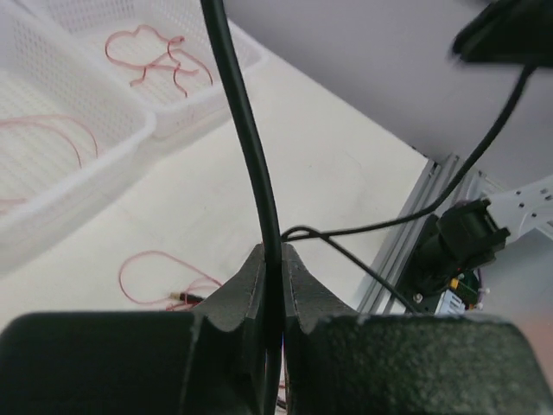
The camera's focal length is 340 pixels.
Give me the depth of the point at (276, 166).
23.8 inches
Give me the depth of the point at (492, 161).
28.4 inches
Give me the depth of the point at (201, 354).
1.5 inches
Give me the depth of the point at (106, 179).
18.3 inches
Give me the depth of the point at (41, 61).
20.1 inches
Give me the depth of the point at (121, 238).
18.2 inches
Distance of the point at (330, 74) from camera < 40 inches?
Yes
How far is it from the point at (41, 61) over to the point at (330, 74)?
22.7 inches
